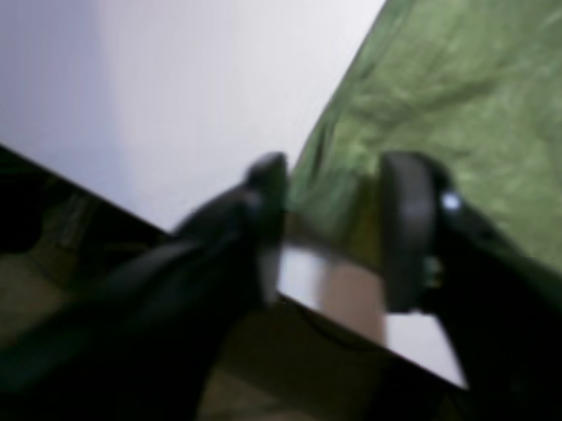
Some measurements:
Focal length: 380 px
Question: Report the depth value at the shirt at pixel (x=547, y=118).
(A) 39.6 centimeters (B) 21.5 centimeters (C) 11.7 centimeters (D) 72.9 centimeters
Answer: (C)

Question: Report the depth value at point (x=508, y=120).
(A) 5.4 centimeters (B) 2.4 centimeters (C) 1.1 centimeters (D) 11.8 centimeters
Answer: (D)

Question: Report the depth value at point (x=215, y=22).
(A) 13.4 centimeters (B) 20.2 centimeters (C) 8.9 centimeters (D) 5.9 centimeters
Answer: (A)

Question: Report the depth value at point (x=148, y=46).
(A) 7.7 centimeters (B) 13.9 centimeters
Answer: (B)

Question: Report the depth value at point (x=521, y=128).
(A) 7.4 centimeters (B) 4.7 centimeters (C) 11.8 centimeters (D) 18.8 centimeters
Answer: (C)

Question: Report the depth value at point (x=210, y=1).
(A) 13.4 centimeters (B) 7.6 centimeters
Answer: (A)

